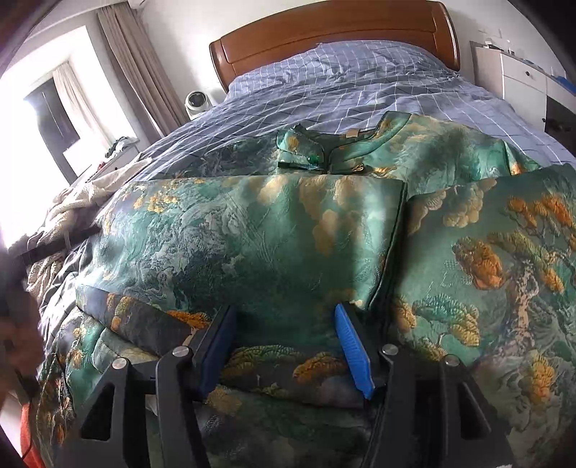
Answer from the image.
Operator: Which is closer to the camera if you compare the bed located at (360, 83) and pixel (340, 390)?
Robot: Closer: pixel (340, 390)
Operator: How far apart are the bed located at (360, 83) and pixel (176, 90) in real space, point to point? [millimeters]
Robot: I get 2110mm.
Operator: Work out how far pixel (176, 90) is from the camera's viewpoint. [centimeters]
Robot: It's about 170.6cm away.
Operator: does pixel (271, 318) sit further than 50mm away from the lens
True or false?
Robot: True.
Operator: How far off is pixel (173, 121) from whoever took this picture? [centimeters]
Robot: Roughly 180.4cm.
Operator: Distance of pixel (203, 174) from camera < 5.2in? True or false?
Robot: False.
